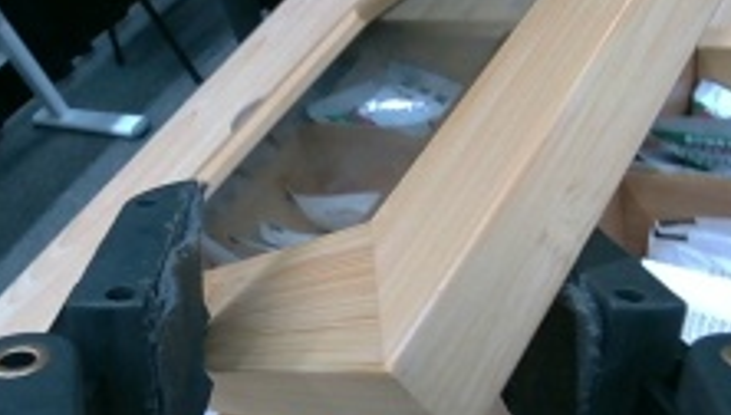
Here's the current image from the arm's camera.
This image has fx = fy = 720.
From the lens, the spot at column 97, row 110 is about 2050 mm away.
From the lens, the spot at column 271, row 74 is about 515 mm away.
From the lens, the spot at column 34, row 153 is about 2015 mm away.
From the lens, the spot at column 712, row 387 is about 66 mm away.
